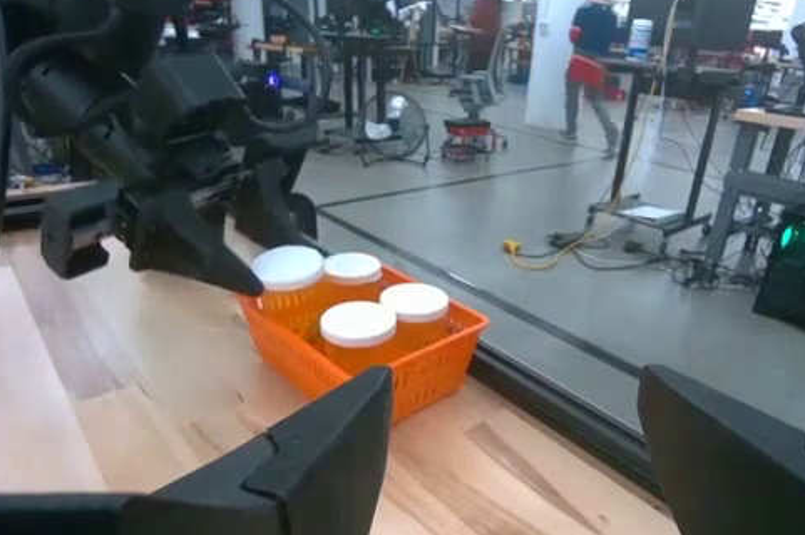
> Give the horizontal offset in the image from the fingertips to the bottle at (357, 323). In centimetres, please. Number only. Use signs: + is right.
-7.6
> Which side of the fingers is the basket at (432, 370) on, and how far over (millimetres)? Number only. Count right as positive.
-31
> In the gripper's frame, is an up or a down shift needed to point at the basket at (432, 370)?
down
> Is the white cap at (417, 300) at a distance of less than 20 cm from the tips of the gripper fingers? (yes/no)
No
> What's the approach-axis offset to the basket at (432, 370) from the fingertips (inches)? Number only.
8.1
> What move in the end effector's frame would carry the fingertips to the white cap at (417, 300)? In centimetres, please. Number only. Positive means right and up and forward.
[-4.3, -7.5, 24.0]
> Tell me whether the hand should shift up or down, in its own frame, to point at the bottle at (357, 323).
down
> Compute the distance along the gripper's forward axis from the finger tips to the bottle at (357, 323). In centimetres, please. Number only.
20.4
